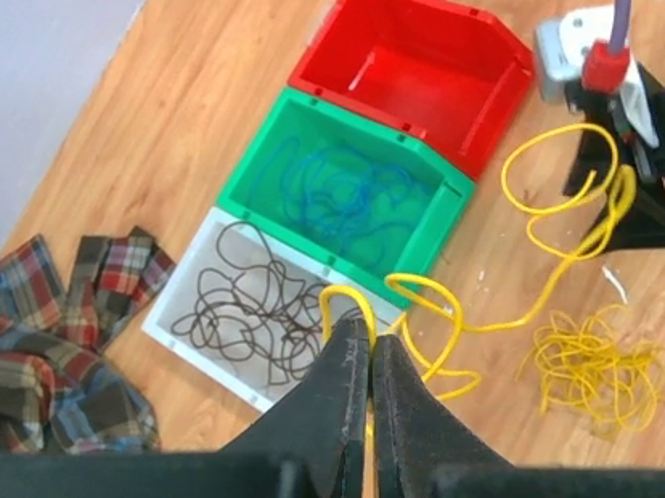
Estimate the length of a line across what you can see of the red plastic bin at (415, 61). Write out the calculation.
Actual span ~ 18.4 cm
Opposite edges: (328, 17), (515, 113)
Span in the image = sqrt((515 - 328)**2 + (113 - 17)**2) = 210 px
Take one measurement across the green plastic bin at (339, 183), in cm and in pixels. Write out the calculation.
Actual span ~ 18.5 cm
Opposite edges: (255, 138), (444, 243)
Span in the image = sqrt((444 - 255)**2 + (243 - 138)**2) = 216 px
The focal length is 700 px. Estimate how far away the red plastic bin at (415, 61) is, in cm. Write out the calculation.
Distance from the camera = focal length * actual span / span in the image = 700 * 18.4 / 210 = 61.3 cm
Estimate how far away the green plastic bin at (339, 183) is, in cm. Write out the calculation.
Distance from the camera = focal length * actual span / span in the image = 700 * 18.5 / 216 = 60.0 cm
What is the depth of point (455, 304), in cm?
57.6
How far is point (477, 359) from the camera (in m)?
0.565
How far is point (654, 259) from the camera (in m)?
0.546
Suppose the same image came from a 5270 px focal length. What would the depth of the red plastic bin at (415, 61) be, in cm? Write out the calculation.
Distance from the camera = focal length * actual span / span in the image = 5270 * 18.4 / 210 = 461.8 cm
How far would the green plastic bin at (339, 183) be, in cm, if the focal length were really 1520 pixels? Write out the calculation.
Distance from the camera = focal length * actual span / span in the image = 1520 * 18.5 / 216 = 130.2 cm
